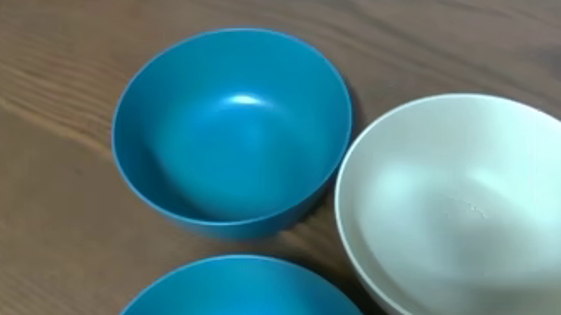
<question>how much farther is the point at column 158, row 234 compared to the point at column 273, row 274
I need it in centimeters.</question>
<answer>Roughly 7.7 centimetres</answer>
